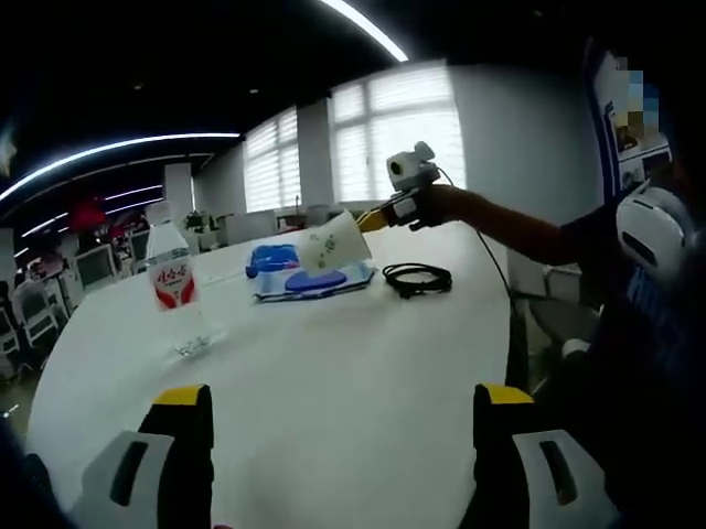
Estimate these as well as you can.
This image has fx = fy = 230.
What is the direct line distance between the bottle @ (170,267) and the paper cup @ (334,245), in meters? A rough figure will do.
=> 0.19 meters
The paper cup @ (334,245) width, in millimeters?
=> 57 millimeters
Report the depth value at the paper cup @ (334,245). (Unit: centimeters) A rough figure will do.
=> 27 centimeters
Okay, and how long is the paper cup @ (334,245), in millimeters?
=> 81 millimeters
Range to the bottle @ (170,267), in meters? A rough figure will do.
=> 0.19 meters
